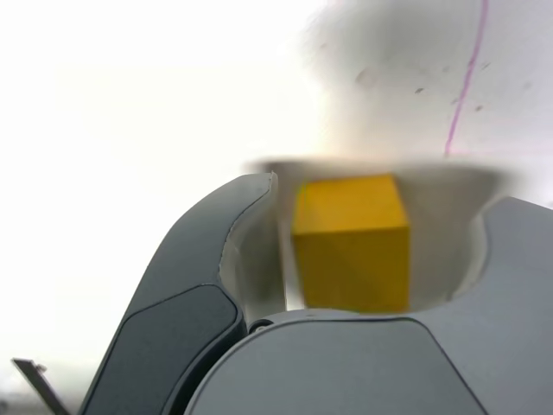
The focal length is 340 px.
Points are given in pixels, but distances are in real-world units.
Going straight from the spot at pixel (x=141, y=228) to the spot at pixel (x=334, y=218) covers 11.2 cm.
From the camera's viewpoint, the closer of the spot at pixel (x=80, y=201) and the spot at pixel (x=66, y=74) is the spot at pixel (x=66, y=74).
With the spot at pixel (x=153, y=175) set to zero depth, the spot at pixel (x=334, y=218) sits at -4.3 cm.
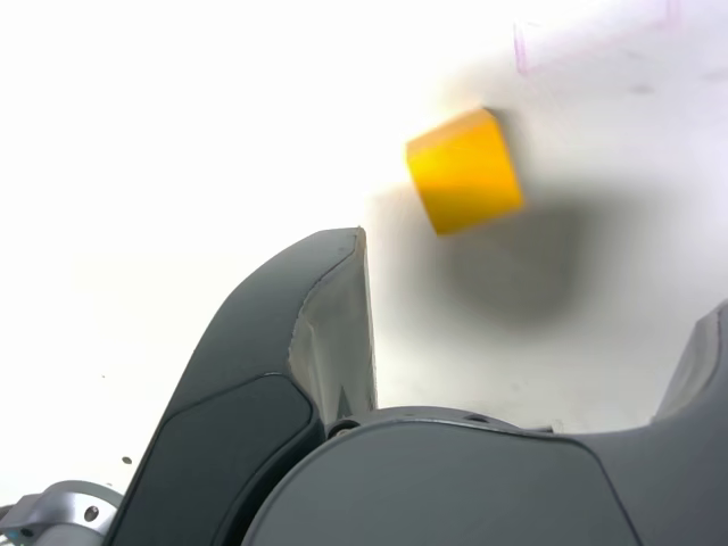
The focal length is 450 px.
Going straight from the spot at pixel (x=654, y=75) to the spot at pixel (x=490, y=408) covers 20.6 cm.
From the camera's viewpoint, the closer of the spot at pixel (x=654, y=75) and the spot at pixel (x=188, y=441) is the spot at pixel (x=188, y=441).
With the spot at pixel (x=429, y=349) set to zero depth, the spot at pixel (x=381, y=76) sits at -6.6 cm.
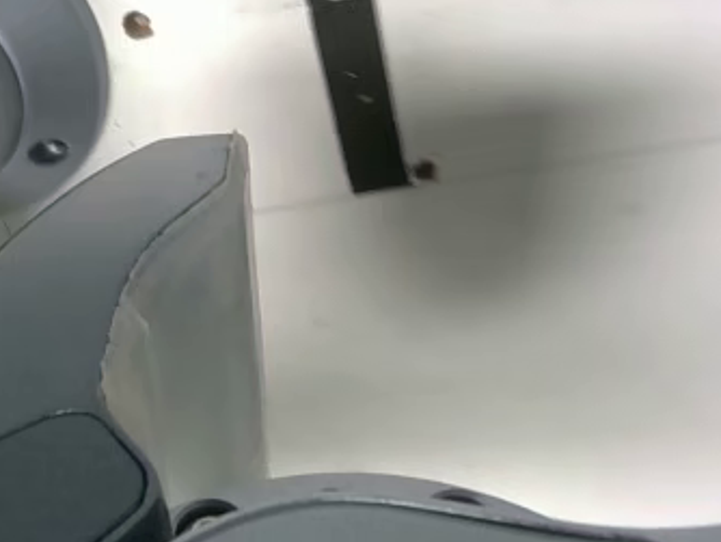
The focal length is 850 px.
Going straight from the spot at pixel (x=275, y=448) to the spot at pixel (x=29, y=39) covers 19.8 cm.
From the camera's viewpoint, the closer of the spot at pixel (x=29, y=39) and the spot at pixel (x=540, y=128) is the spot at pixel (x=29, y=39).
